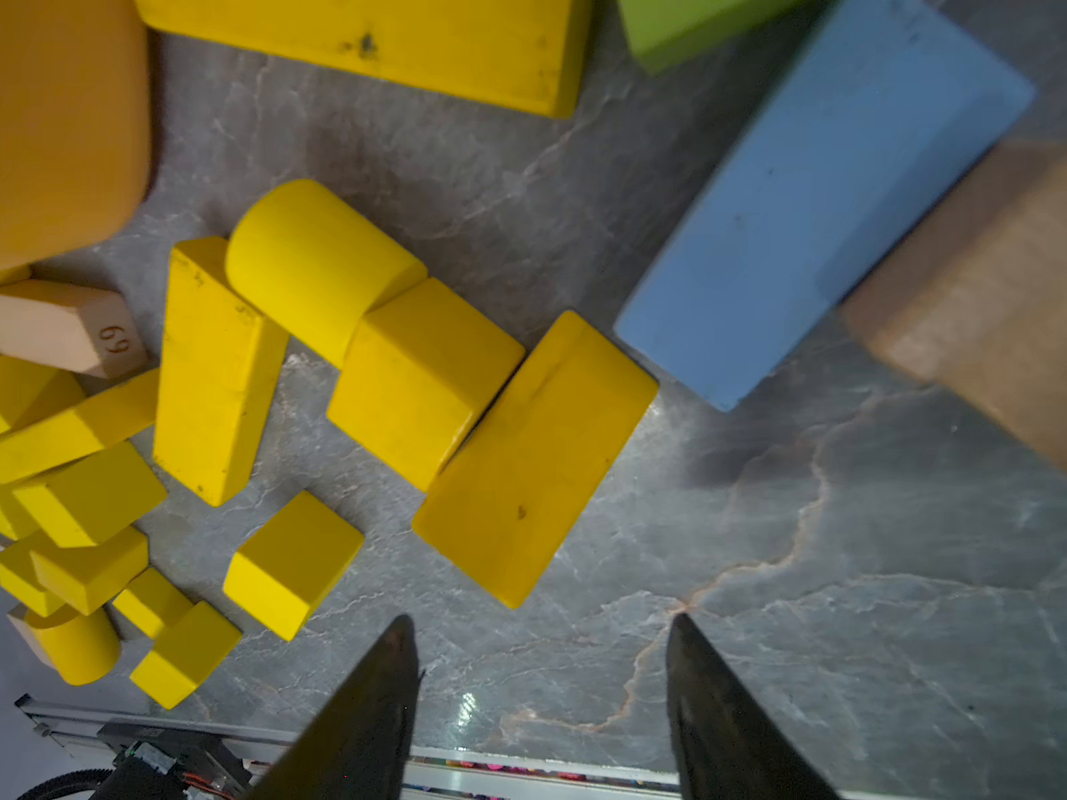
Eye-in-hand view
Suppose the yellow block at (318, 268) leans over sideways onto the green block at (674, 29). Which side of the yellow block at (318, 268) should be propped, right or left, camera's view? Right.
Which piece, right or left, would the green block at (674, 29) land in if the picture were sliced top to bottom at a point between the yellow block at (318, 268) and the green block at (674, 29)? Right.
